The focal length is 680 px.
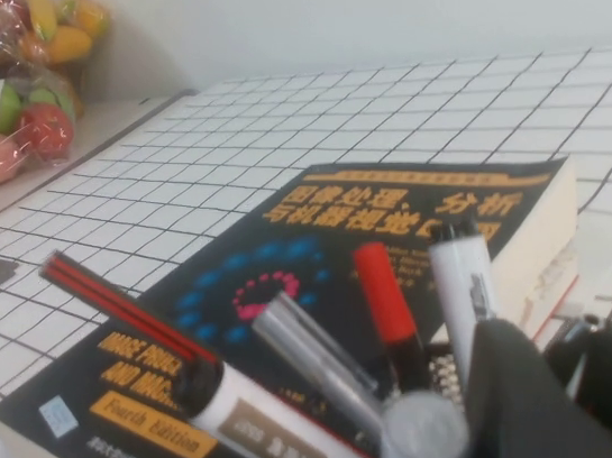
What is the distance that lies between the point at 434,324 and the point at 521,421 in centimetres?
20.0

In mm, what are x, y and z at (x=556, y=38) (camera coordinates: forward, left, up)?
(701, -252, 192)

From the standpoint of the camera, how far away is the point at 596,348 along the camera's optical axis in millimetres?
112

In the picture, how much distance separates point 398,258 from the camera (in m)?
0.335

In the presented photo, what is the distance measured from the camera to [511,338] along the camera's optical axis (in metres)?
0.106

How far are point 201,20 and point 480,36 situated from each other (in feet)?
1.493

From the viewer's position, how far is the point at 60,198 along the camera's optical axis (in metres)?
0.802

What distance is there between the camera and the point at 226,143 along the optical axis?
0.780 metres

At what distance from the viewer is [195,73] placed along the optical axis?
1.095 meters

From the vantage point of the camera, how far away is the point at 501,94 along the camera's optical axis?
2.113 ft

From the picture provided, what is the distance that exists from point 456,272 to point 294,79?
776 millimetres

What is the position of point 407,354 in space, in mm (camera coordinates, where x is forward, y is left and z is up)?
(188, -28, -35)

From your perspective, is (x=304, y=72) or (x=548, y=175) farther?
(x=304, y=72)

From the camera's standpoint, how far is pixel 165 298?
1.233 feet

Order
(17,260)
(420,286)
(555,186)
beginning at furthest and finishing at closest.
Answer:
(17,260) → (555,186) → (420,286)

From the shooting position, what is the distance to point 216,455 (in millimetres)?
255

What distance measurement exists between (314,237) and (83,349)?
0.138 m

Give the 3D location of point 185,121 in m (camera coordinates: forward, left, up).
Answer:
(0.915, 0.162, 0.145)

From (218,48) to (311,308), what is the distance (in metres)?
0.789

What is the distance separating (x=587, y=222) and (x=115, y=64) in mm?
1000

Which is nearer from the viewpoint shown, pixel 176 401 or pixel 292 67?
pixel 176 401

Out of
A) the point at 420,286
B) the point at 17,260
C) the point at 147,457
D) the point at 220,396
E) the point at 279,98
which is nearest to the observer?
the point at 220,396
